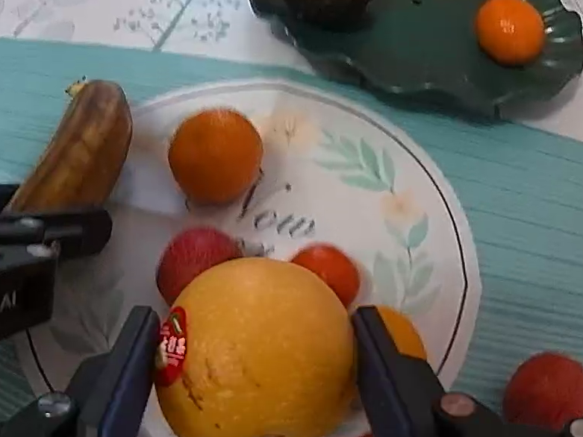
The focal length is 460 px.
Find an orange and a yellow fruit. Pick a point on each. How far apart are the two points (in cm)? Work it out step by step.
Orange: at (216, 150), depth ≈ 17.9 cm
Yellow fruit: at (262, 379), depth ≈ 9.6 cm
Gap in the image plane ≈ 6.1 cm
Depth gap = 17.9 − 9.6 = 8.3 cm
Distance = √(gap in the image plane² + depth gap²) = √(6.1² + 8.3²) = 10.3 cm
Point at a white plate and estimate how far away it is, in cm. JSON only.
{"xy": [345, 180], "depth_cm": 20.7}
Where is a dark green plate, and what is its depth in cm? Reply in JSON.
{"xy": [416, 52], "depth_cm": 25.2}
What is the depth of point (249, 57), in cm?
26.2
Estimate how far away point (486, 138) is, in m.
0.220
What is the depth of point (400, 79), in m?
0.225
